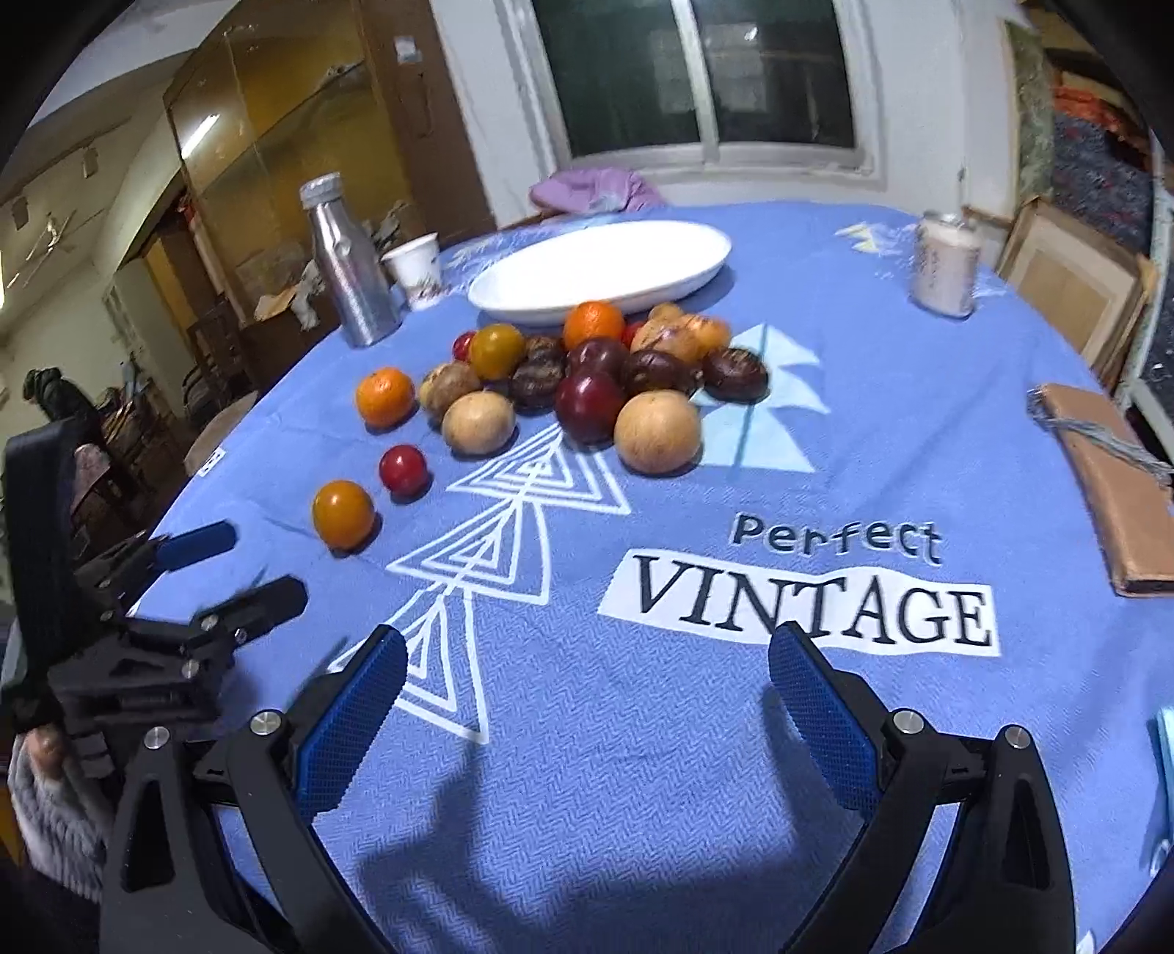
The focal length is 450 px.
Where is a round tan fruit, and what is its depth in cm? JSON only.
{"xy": [658, 428], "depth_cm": 20.9}
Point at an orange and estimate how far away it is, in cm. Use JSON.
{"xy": [385, 395], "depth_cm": 29.6}
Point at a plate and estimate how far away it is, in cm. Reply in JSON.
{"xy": [633, 266], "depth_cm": 43.0}
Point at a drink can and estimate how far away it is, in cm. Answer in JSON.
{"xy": [947, 273], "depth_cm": 25.6}
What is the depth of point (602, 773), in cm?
12.9
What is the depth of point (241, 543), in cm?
25.6
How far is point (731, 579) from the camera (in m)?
0.17
